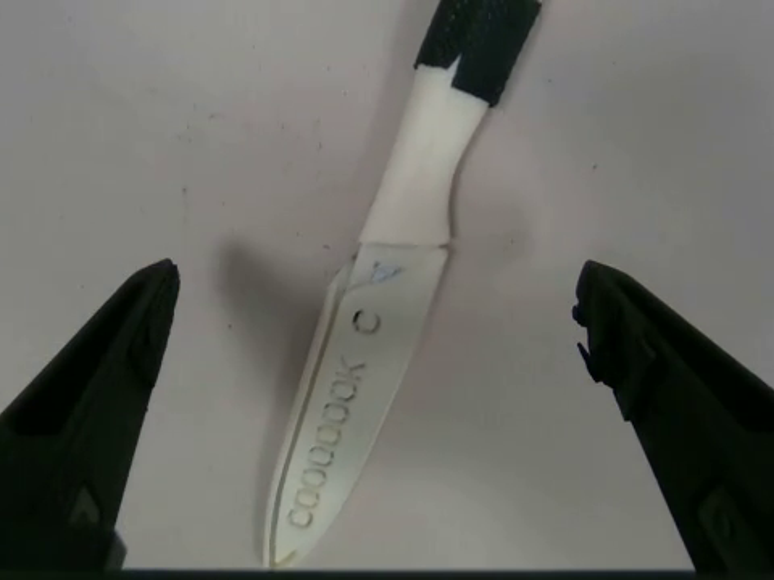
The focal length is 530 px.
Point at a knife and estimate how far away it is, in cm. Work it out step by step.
Position in the image: (382, 289)
Endpoints: (350, 264), (432, 294)
Apparent size = √((432 − 350)² + (294 − 264)²) = 87 px
Actual size ≈ 2.3 cm
Depth = focal length × actual size / apparent size = 530 × 2.3 / 87 = 14.0 cm
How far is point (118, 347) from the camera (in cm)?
8.8
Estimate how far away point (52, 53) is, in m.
0.13
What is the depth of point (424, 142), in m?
0.13
